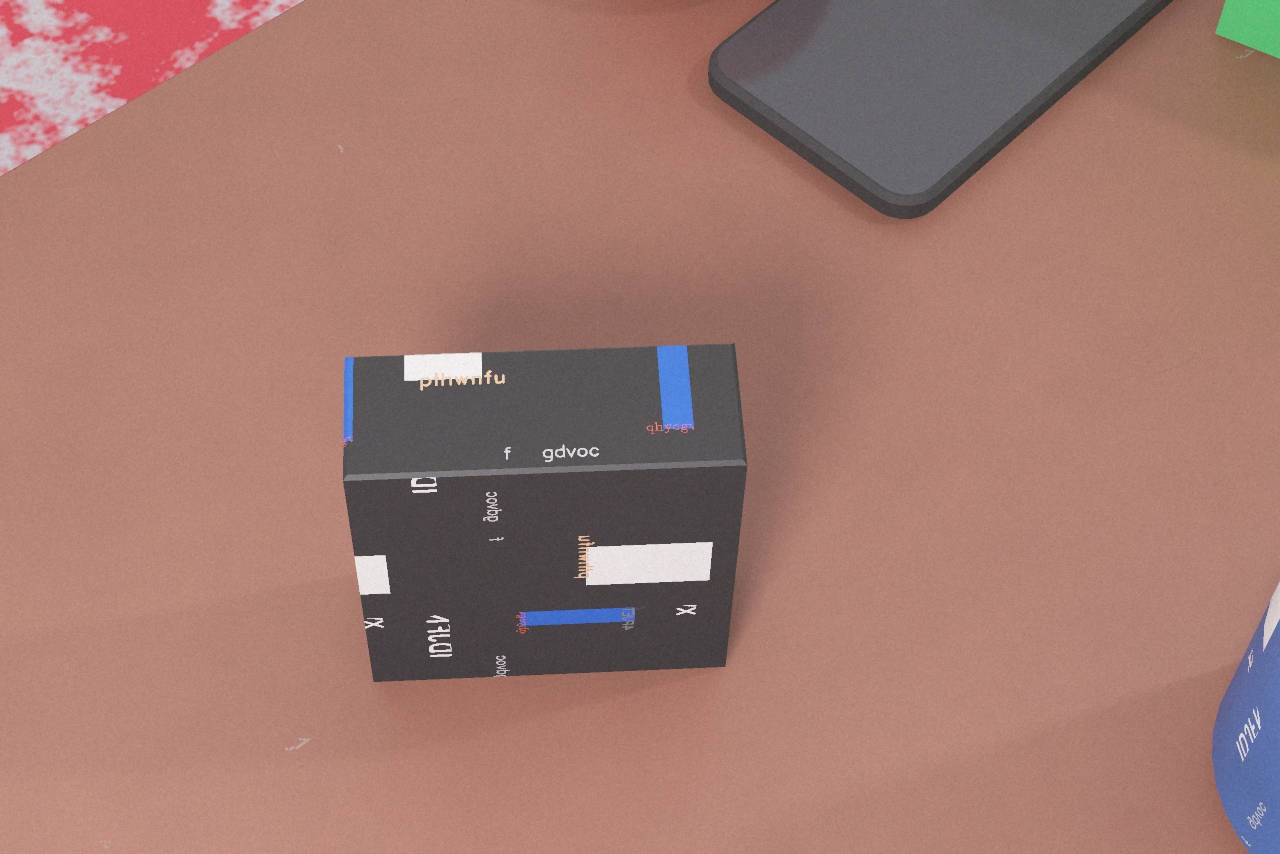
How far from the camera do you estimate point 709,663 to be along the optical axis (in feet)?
1.637

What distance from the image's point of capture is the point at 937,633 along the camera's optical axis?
50.7 centimetres

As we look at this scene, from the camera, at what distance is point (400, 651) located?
0.487 m

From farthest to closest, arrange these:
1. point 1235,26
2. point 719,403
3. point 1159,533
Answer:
point 1235,26
point 1159,533
point 719,403

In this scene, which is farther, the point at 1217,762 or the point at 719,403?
the point at 1217,762

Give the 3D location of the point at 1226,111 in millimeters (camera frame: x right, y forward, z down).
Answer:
(148, 593, -79)

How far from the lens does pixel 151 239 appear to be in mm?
563

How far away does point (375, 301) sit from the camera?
0.554 m

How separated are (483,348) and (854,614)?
10.8cm

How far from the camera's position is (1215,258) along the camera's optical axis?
56.7 cm

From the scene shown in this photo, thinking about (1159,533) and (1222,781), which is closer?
(1222,781)

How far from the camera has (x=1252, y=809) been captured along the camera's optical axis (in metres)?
0.465

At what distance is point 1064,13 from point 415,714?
0.250 m

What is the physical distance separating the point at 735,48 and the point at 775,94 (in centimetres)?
1.8

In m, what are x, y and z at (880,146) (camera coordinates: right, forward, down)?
(0.058, 0.574, -0.068)

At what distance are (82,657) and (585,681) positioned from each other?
0.350ft

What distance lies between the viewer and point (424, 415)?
0.440m

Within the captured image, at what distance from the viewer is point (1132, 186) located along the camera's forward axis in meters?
0.579

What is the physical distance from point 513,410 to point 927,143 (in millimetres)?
176

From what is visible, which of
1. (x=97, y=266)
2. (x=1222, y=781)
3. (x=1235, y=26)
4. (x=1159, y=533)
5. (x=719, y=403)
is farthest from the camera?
(x=1235, y=26)

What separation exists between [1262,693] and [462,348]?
200 mm

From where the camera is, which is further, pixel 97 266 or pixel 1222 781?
pixel 97 266

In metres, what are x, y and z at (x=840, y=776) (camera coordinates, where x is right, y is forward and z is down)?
(0.041, 0.488, 0.072)
